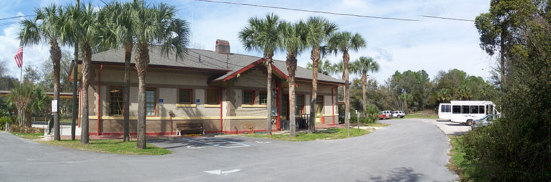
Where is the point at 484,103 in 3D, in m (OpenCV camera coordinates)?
(20.00, 1.16, 31.89)

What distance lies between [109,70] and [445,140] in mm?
20176

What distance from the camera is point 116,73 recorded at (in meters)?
20.2

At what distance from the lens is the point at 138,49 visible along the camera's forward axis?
13.7 metres

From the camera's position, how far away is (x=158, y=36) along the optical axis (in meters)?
13.5

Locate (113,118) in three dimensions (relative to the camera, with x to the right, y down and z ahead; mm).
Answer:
(-9804, 1648, 20156)

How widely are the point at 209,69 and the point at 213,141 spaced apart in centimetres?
611

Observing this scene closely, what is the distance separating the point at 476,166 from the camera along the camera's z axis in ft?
24.0

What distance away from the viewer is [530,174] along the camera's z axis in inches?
223

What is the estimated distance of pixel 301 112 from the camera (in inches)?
1150

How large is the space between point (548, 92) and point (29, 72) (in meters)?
68.0

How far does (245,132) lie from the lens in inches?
925

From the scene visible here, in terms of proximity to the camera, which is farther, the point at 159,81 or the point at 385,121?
the point at 385,121

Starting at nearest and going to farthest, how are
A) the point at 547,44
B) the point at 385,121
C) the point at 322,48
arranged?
the point at 547,44 < the point at 322,48 < the point at 385,121

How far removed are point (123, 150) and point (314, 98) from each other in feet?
41.9

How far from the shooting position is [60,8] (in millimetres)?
14805

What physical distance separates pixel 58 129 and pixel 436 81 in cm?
7831

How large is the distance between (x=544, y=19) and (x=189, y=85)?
1855 centimetres

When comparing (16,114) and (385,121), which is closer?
(16,114)

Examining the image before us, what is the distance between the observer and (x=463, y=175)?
8.67 meters

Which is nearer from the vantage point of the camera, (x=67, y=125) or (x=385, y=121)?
(x=67, y=125)

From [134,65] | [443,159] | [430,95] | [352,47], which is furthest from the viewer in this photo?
[430,95]

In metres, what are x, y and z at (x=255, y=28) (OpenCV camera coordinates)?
(-1.26, -3.94, 21.02)
